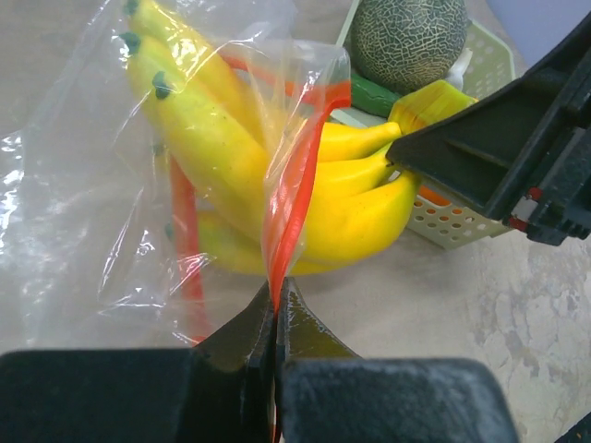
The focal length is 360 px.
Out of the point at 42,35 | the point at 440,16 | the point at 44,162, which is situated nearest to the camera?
the point at 44,162

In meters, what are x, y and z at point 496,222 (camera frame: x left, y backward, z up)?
(-0.162, -0.294, 0.002)

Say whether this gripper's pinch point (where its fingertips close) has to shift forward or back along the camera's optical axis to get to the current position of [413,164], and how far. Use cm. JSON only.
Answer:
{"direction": "forward", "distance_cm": 5.5}

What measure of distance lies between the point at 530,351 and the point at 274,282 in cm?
35.1

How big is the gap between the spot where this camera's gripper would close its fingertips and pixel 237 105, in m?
0.077

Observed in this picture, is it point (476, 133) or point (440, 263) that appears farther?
point (440, 263)

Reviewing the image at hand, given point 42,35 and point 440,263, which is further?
point 440,263

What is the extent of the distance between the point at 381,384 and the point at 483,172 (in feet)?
0.548

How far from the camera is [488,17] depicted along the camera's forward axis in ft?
2.278

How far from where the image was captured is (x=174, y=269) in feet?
0.797

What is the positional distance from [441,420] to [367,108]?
38.0cm

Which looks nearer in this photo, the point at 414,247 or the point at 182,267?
the point at 182,267

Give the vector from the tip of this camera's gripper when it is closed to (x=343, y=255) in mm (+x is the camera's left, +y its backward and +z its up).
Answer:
(-30, -35, 9)

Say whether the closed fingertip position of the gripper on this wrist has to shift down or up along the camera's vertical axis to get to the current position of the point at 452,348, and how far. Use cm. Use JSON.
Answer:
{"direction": "down", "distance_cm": 8.4}

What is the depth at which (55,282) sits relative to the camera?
21.1 centimetres

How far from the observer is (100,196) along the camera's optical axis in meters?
0.241

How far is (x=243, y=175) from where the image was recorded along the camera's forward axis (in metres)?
0.140

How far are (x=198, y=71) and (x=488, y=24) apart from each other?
2.430ft

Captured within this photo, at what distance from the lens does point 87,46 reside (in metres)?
0.288

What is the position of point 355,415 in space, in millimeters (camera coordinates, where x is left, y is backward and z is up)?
(-5, -31, -17)

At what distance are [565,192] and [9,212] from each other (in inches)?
11.44

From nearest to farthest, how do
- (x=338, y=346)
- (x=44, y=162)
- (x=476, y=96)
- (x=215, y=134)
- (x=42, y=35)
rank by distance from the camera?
(x=338, y=346) < (x=215, y=134) < (x=44, y=162) < (x=42, y=35) < (x=476, y=96)

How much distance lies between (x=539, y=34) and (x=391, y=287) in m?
0.680

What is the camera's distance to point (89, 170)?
0.807 ft

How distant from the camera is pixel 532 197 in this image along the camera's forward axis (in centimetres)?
15.3

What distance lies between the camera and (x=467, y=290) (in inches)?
13.84

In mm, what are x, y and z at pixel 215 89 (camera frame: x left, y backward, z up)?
(35, -150, 57)
